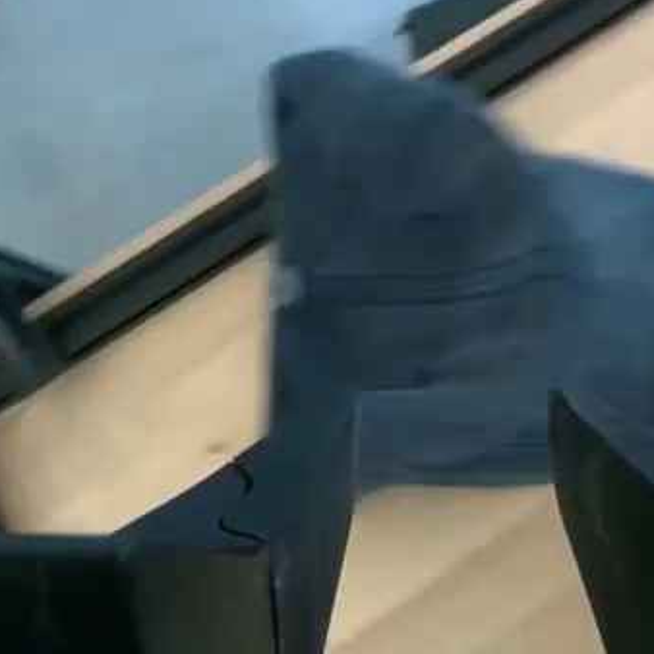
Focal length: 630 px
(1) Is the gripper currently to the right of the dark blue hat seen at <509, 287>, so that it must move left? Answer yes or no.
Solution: No
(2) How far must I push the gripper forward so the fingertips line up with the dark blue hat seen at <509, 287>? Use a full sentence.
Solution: Measured along the approach axis, the fingertips are short of the dark blue hat seen at <509, 287> by 11.0 centimetres.
